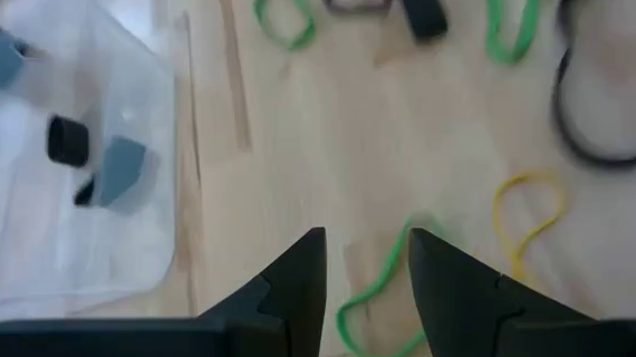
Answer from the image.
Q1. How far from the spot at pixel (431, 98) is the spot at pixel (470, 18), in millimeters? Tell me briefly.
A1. Roughly 50 millimetres.

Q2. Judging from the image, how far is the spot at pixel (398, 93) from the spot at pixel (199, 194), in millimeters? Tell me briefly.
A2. Around 143 millimetres, point to point.

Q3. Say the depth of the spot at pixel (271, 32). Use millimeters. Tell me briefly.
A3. Roughly 257 millimetres from the viewpoint.

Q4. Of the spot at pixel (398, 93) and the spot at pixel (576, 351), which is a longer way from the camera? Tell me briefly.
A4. My answer is the spot at pixel (398, 93).

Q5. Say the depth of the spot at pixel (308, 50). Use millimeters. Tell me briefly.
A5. It's roughly 236 millimetres from the lens.

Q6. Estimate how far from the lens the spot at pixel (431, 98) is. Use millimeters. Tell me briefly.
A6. 187 millimetres or so.

